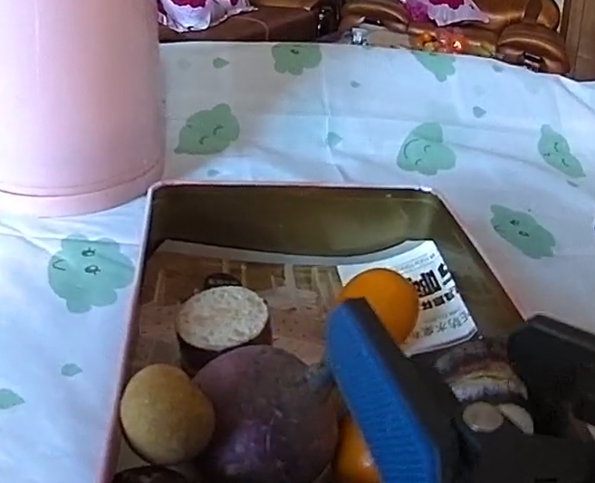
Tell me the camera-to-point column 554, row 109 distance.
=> 48.6 cm.
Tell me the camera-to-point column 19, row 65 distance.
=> 26.6 cm.
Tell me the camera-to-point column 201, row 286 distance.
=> 26.3 cm.
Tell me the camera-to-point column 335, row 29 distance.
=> 348.7 cm.
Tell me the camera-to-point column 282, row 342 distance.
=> 24.2 cm.
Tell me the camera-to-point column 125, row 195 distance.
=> 32.9 cm.
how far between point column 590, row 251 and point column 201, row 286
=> 25.6 cm.
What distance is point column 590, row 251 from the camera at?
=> 33.7 cm.
